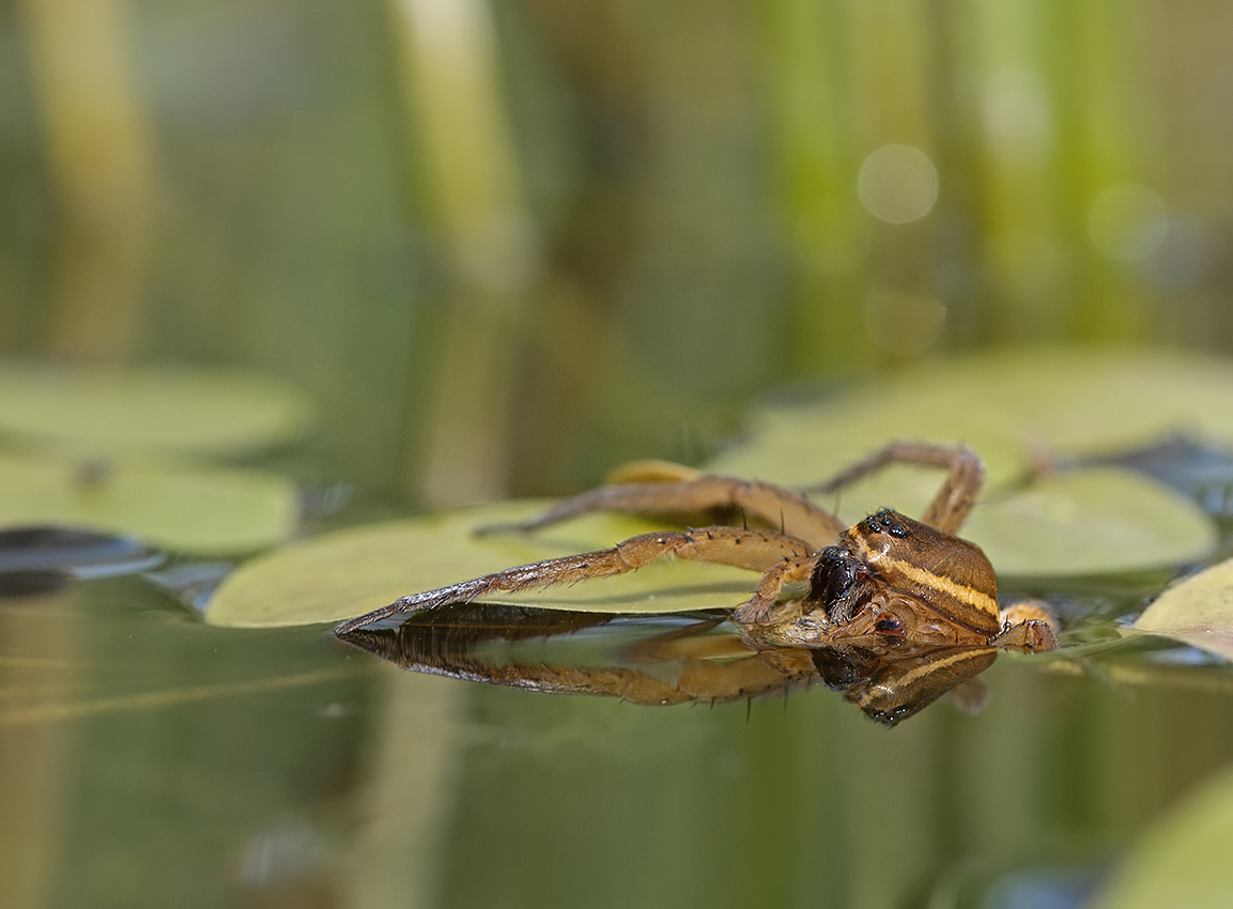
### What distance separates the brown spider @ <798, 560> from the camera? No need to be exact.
11 cm.

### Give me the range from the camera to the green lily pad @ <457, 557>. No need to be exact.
11 cm.

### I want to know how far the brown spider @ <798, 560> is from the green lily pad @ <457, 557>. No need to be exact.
2 cm.

